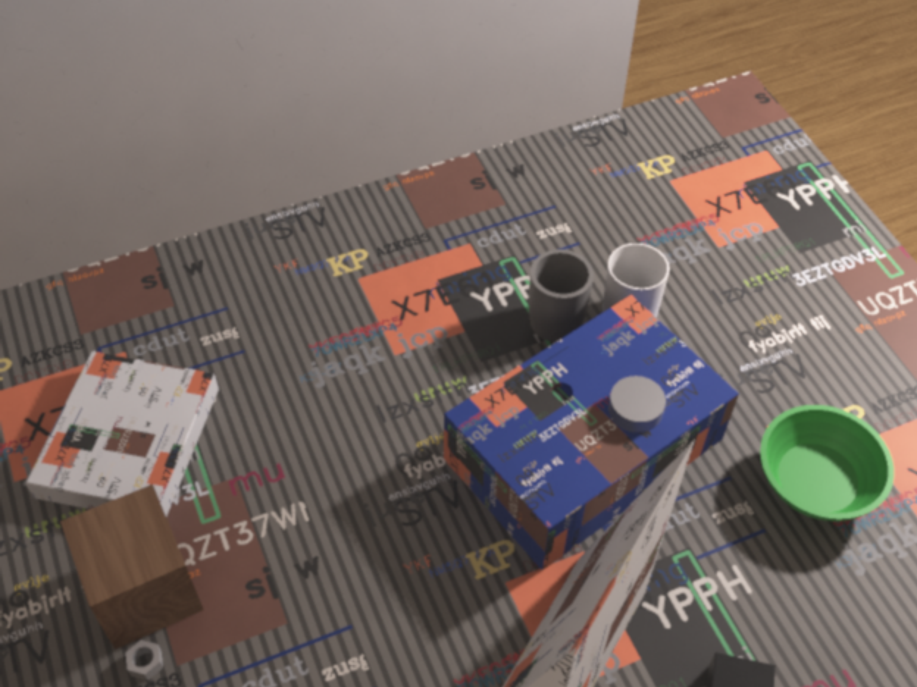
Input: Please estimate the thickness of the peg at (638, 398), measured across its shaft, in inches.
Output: 1.4 inches
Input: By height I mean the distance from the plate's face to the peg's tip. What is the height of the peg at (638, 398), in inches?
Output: 0.5 inches
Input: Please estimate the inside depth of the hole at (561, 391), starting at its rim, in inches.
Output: 0.2 inches
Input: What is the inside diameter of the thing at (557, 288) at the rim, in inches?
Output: 1.5 inches
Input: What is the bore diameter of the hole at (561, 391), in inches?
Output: 0.6 inches
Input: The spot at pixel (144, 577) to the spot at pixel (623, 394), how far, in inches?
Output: 12.3 inches
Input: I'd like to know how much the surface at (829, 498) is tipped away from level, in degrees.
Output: 0°
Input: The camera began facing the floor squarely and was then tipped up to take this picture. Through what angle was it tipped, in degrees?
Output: 37°
